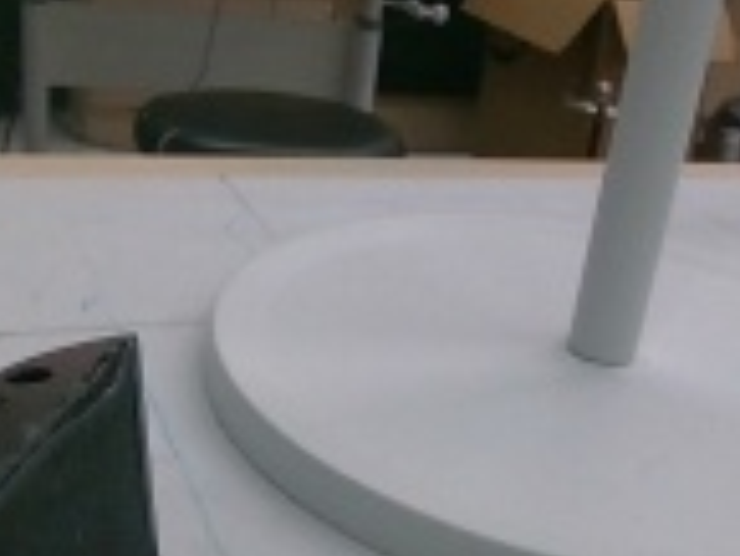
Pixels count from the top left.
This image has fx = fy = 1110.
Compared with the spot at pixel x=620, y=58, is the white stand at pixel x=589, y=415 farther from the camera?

no

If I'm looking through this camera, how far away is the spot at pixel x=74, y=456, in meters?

0.086 m from the camera.

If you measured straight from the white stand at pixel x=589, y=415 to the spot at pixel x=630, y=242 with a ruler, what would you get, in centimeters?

About 4.7 cm apart.

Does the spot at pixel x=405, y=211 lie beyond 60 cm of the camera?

no

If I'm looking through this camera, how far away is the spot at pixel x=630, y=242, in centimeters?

Roughly 28.2 cm from the viewpoint.

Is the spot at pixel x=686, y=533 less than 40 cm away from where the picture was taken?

yes

